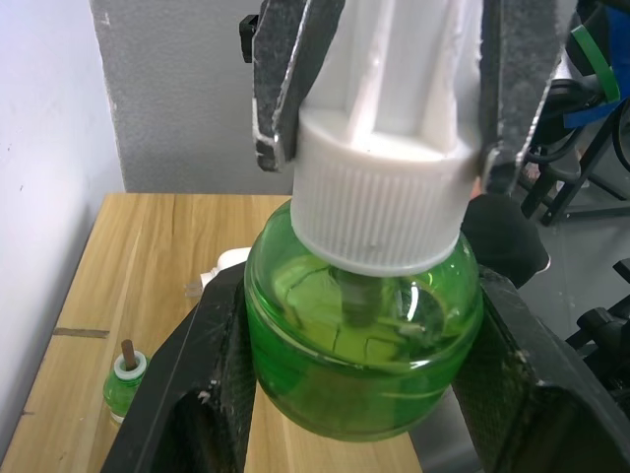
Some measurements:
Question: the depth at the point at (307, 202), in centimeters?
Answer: 5.7 cm

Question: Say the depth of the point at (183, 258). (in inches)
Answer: 17.5 in

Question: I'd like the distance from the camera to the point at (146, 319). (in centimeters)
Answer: 37.4 cm

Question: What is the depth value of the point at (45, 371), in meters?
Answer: 0.324 m

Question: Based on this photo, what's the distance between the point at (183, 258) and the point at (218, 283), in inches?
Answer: 15.5 in

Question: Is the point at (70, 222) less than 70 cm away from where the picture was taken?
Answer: Yes

